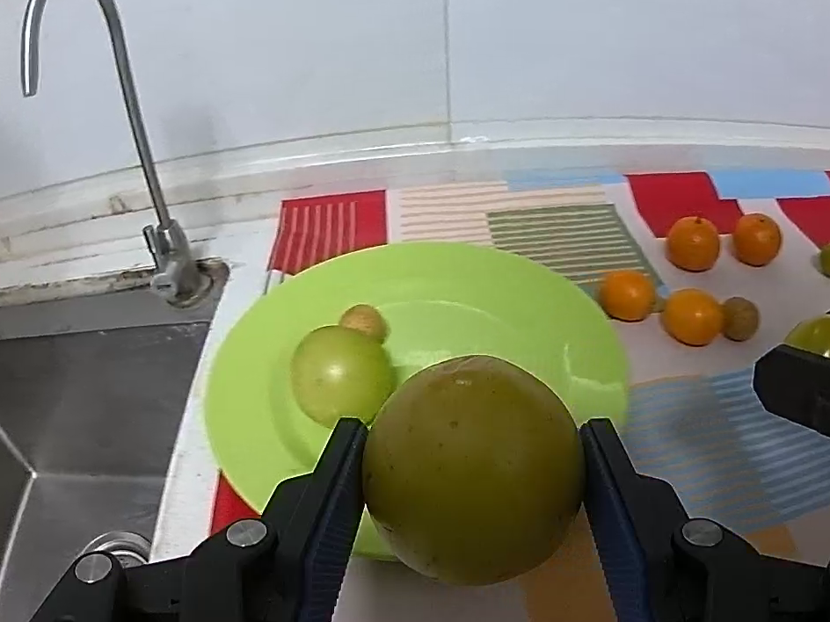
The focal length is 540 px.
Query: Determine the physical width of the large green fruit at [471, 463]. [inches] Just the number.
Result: 1.7
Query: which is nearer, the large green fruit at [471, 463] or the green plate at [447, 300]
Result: large green fruit
